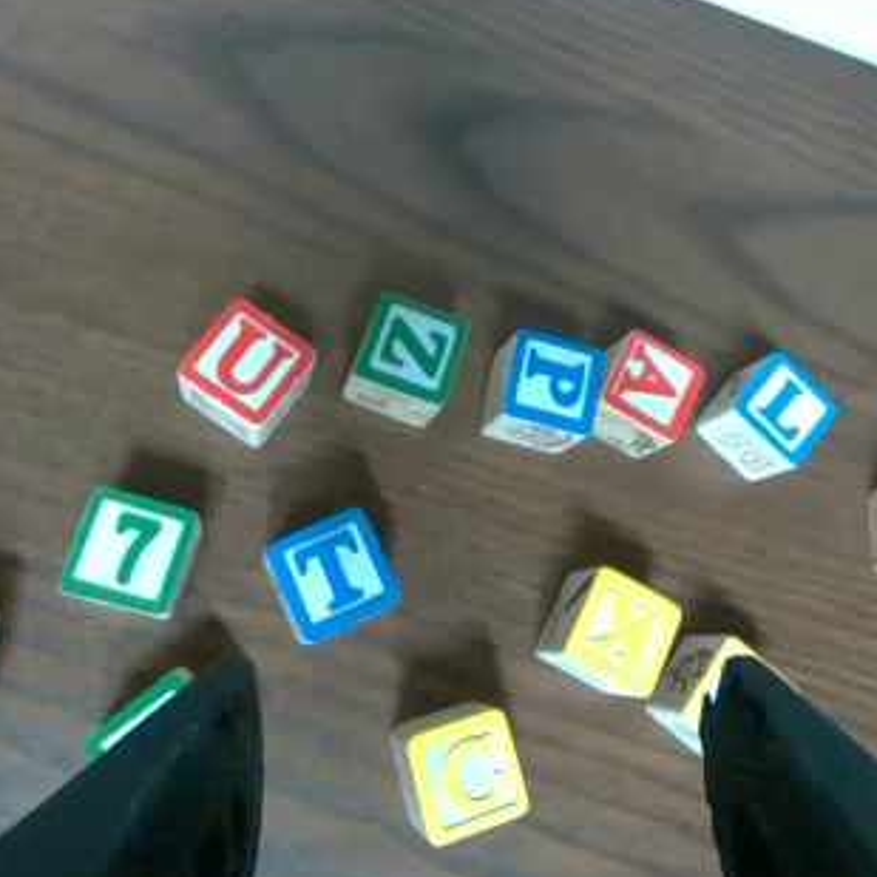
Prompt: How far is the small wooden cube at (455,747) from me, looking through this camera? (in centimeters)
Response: 25.8 centimeters

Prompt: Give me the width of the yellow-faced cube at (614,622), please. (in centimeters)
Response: 3.7 centimeters

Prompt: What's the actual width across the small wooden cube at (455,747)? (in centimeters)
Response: 3.2 centimeters

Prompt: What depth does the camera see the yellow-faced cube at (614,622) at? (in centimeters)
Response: 27.8 centimeters

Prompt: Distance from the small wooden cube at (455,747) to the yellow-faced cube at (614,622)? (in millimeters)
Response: 60 millimeters

